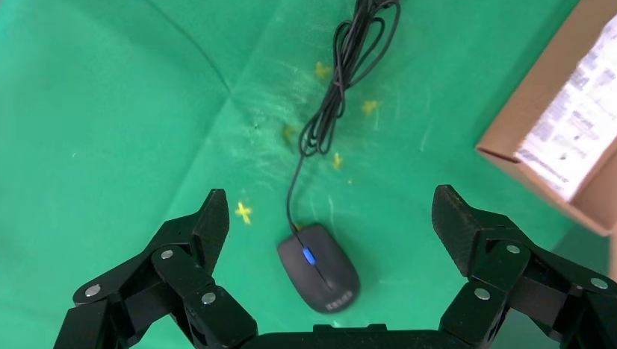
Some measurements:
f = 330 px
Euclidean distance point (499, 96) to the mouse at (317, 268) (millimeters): 251
